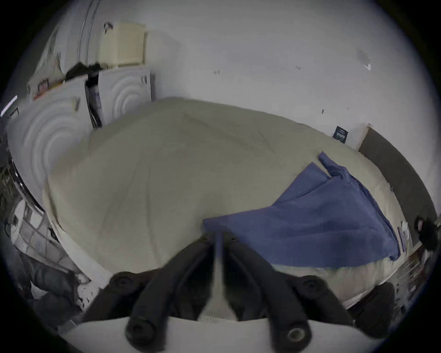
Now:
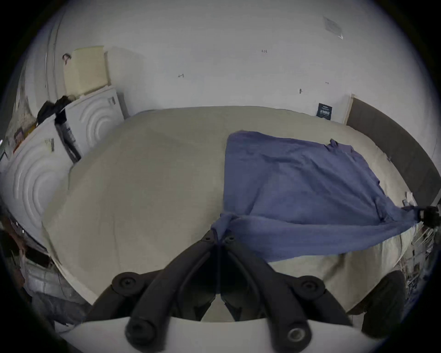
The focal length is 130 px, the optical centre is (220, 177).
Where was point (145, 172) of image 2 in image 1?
[185, 148]
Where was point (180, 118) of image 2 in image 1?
[212, 111]
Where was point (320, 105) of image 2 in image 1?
[337, 127]
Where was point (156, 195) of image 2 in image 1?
[199, 169]
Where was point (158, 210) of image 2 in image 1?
[201, 182]
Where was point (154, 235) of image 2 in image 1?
[198, 203]
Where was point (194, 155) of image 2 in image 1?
[233, 144]
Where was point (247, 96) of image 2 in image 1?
[273, 105]
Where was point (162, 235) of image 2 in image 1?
[207, 205]
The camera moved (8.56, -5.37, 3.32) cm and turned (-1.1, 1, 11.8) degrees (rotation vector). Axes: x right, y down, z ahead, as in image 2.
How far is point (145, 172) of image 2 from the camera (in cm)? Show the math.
Match in image 1: (185, 148)
Lens distortion: too large to triangulate
Estimated depth ~ 32.8 cm
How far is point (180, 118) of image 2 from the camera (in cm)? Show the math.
Match in image 1: (212, 111)
Lens distortion: too large to triangulate
Estimated depth ~ 65.6 cm
